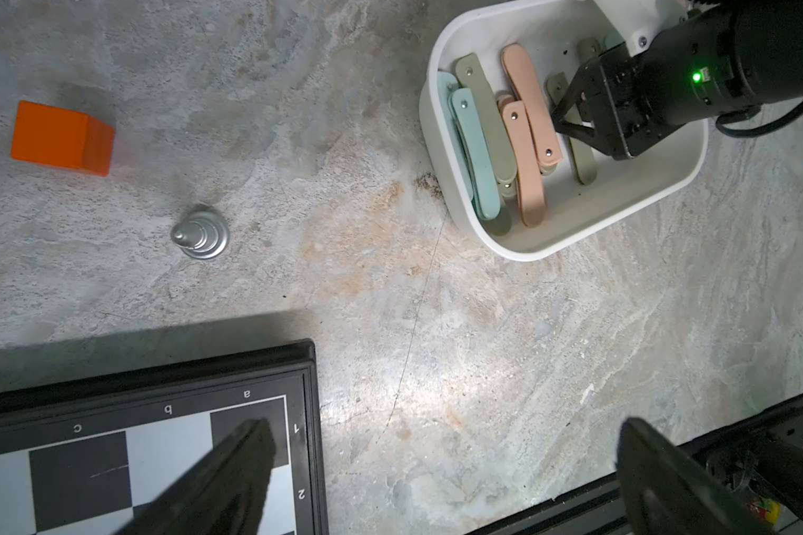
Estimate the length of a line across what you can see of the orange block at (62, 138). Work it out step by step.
True size ≈ 2.9 cm
Edges: (58, 166), (68, 110)
Apparent size = √((68 − 58)² + (166 − 110)²) = 57 px
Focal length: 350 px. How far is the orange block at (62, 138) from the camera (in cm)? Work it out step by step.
Distance from the camera = focal length × true size ÷ apparent size = 350 × 2.9 ÷ 57 = 17.8 cm
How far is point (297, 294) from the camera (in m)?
0.255
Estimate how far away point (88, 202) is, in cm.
21.4
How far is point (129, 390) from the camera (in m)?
0.190
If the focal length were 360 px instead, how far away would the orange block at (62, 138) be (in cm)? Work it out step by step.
Distance from the camera = focal length × true size ÷ apparent size = 360 × 2.9 ÷ 57 = 18.3 cm
